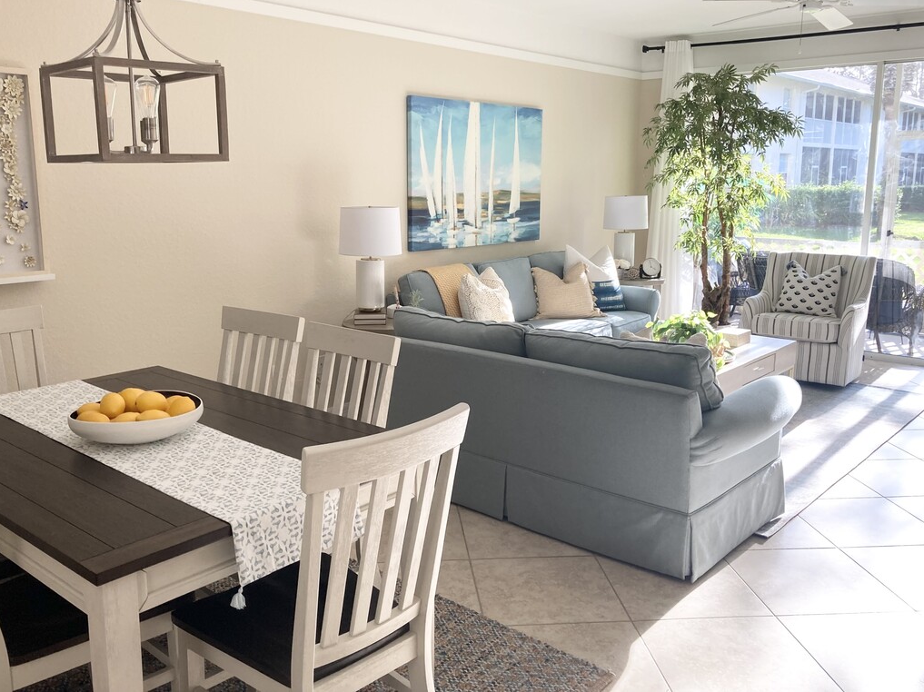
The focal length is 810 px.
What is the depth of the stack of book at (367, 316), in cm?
467.2
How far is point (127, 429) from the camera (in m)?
2.10
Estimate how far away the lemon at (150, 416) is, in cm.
215.6
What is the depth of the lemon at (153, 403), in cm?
221.7
